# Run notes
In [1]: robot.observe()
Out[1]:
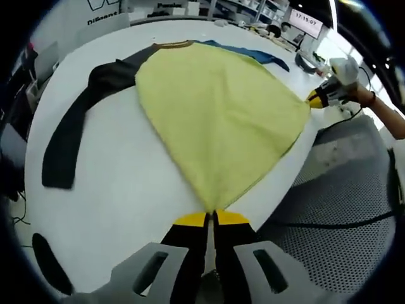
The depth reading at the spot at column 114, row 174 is 126 millimetres.
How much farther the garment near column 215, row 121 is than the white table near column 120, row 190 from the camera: 56 millimetres.
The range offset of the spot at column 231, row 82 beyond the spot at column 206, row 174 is 93 millimetres.
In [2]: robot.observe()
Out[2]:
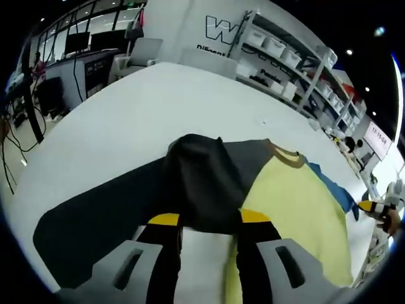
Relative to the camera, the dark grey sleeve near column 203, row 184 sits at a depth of 147 millimetres.
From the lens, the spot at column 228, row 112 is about 346 millimetres away.
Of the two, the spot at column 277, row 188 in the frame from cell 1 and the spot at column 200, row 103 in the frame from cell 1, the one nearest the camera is the spot at column 277, row 188 in the frame from cell 1.
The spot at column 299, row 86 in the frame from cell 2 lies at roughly 2207 millimetres from the camera.
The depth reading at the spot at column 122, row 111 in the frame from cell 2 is 219 millimetres.
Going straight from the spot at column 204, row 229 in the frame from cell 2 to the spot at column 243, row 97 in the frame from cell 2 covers 551 millimetres.
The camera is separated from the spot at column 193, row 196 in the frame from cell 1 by 134 millimetres.
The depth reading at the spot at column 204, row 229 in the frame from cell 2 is 119 millimetres.
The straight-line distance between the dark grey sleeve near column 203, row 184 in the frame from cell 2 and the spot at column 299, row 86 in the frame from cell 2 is 3325 millimetres.
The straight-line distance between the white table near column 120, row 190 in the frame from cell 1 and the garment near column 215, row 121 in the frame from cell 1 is 145 millimetres.
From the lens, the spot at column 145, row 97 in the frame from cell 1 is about 182 millimetres away.
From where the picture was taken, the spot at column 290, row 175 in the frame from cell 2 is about 218 millimetres away.
